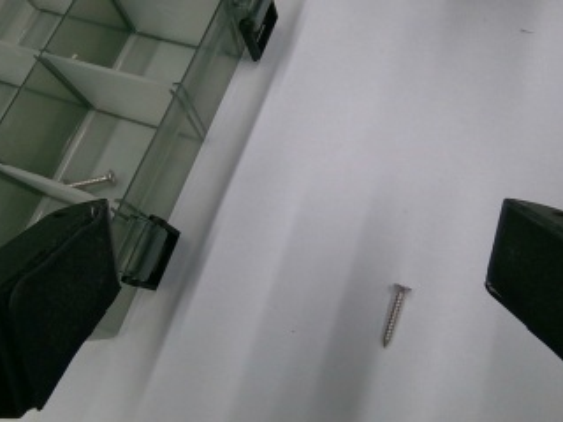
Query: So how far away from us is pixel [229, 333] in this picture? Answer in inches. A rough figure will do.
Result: about 6 inches
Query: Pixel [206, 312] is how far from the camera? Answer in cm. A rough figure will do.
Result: about 16 centimetres
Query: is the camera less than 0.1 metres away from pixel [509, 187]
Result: no
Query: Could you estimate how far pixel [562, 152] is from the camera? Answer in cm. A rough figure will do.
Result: about 16 centimetres
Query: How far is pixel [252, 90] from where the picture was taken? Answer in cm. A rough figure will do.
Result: about 19 centimetres
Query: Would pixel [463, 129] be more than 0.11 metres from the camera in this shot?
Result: yes
